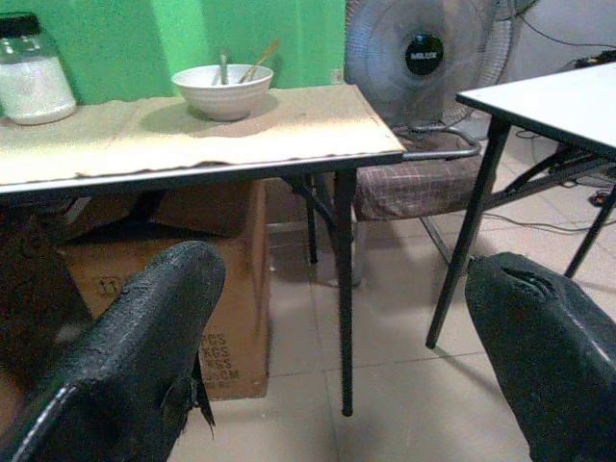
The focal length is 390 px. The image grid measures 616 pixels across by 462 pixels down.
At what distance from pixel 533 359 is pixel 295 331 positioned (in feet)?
3.262

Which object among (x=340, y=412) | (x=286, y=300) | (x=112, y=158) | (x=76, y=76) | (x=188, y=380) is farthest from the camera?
(x=286, y=300)

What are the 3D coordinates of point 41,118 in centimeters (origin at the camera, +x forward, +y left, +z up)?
(62.7, 43.8, 18.3)

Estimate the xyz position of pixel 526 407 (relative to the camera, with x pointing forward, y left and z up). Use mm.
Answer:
(76, -42, -34)

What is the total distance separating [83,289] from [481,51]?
3.439 ft

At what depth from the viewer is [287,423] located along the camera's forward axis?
853mm

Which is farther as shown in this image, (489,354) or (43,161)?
(43,161)

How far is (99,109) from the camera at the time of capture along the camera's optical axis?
0.680 meters

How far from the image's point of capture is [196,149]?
0.511 m

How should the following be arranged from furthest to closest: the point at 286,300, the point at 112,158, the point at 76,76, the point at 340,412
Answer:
the point at 286,300 > the point at 340,412 > the point at 76,76 > the point at 112,158

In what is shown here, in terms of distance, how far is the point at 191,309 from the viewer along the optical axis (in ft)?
0.264

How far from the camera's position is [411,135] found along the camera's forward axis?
1.155 metres

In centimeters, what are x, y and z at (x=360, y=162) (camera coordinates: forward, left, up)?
(48.7, -6.0, 8.6)

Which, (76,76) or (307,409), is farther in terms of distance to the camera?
(307,409)

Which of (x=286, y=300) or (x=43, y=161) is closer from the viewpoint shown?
(x=43, y=161)

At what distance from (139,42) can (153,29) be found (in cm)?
3.5

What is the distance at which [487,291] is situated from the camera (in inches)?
3.53

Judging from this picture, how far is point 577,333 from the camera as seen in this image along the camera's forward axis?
6.5cm

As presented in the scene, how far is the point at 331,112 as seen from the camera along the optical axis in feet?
2.039

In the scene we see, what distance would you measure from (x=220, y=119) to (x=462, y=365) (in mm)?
780

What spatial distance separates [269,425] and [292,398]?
75 millimetres

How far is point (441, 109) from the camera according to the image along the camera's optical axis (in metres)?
1.100

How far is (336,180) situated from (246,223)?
22.7 cm
